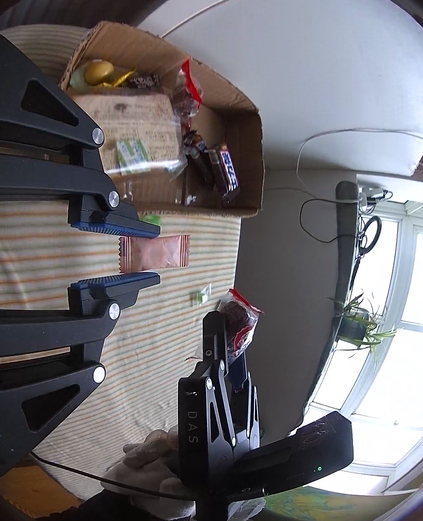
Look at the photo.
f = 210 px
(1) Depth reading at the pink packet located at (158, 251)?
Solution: Roughly 0.125 m
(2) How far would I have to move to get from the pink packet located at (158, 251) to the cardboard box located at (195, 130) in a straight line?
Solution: Roughly 0.177 m
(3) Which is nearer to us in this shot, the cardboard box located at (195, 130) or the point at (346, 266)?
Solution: The cardboard box located at (195, 130)
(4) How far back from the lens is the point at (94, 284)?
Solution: Roughly 0.073 m
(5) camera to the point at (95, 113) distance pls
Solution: Roughly 0.111 m
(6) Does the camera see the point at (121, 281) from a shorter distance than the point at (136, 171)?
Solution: Yes
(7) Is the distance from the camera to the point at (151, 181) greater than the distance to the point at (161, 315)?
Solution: No
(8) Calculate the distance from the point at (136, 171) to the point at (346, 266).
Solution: Roughly 0.648 m
